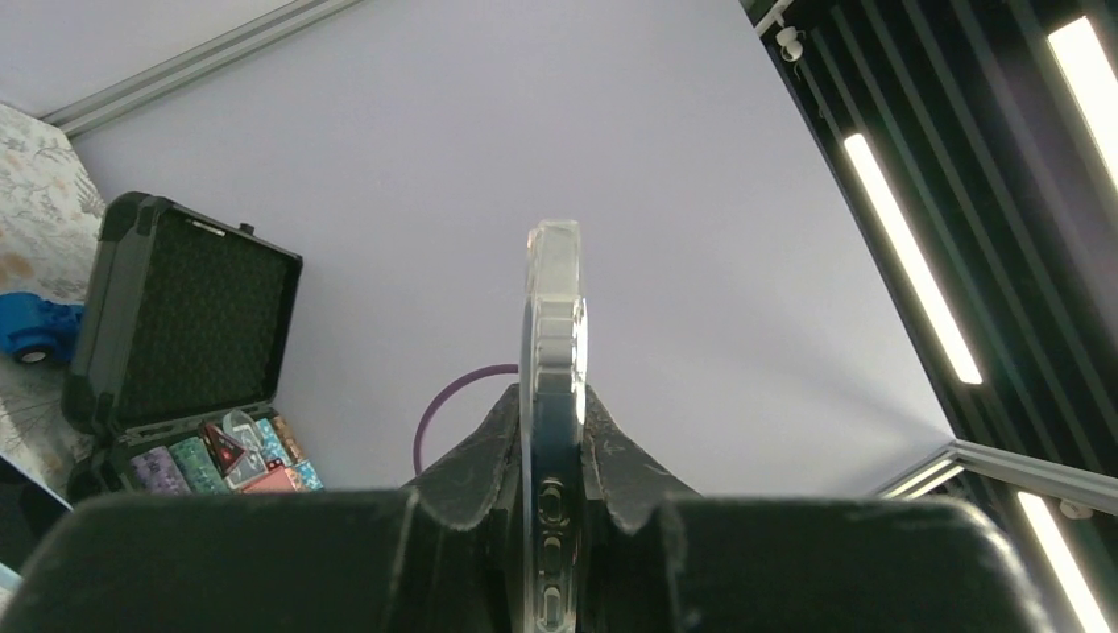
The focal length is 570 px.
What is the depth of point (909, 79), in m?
2.049
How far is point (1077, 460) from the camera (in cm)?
221.5
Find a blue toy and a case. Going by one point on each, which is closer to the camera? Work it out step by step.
Blue toy: pixel (40, 323), depth ≈ 49.1 cm
Case: pixel (176, 363), depth ≈ 57.4 cm
Comparison: 49.1 < 57.4
Closer: blue toy
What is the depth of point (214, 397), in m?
0.654
